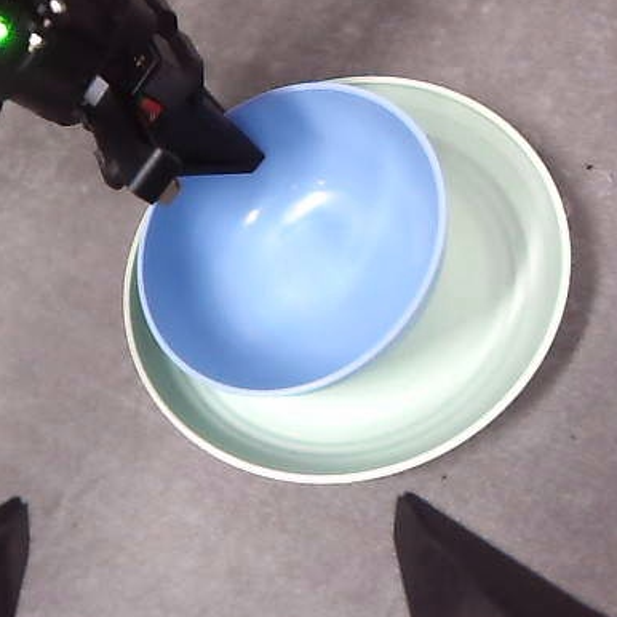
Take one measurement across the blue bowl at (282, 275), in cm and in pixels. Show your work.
Physical size ≈ 14.0 cm
Opposite edges: (191, 374), (403, 115)
Size in the image = √((403 - 191)² + (374 - 115)²) = 335 px
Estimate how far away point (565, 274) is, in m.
0.29
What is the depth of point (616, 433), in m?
0.29
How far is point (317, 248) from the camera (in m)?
0.34
